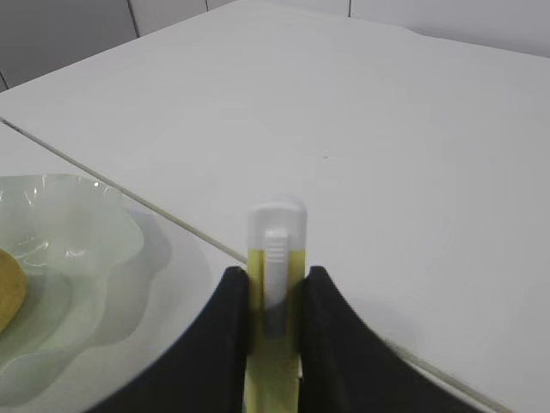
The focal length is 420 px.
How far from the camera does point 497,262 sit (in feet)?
1.11

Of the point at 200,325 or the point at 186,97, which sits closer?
the point at 200,325

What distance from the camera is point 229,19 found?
877 mm

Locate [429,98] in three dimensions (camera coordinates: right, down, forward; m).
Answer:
(0.201, -0.121, 0.559)

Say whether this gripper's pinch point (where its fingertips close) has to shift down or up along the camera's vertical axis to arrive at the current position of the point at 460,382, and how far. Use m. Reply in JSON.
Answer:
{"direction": "down", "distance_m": 0.095}

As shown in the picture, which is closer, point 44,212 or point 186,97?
point 44,212

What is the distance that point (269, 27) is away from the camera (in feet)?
2.69

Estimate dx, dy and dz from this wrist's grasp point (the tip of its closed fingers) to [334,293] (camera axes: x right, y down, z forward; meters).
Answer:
(0.015, -0.001, -0.023)

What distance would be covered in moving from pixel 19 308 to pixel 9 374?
89mm

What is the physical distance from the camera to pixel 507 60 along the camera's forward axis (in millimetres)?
631

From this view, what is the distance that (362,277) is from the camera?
0.34 m

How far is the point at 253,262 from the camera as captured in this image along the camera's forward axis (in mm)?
112

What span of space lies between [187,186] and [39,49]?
99.6cm

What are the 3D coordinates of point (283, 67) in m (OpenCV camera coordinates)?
(0.010, -0.195, 0.670)

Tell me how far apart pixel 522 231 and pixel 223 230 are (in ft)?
0.85

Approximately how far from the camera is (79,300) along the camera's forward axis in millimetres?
331

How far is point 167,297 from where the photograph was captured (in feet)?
1.10

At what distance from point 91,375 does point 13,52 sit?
1.13 metres

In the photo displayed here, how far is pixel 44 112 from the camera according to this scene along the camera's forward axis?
0.60m

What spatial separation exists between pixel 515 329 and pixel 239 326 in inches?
10.88

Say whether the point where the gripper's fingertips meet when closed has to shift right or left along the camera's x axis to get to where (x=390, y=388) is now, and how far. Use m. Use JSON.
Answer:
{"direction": "right", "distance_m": 0.018}

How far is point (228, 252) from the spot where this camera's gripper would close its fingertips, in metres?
0.25

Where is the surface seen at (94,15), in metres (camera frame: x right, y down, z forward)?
(-0.540, -0.515, 1.255)

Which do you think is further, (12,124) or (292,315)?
(12,124)

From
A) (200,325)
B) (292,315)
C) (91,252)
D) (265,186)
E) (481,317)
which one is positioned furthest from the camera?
(265,186)

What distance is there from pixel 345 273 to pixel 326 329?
0.26m

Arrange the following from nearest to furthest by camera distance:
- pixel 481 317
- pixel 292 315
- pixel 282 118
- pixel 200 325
pixel 200 325 → pixel 292 315 → pixel 481 317 → pixel 282 118
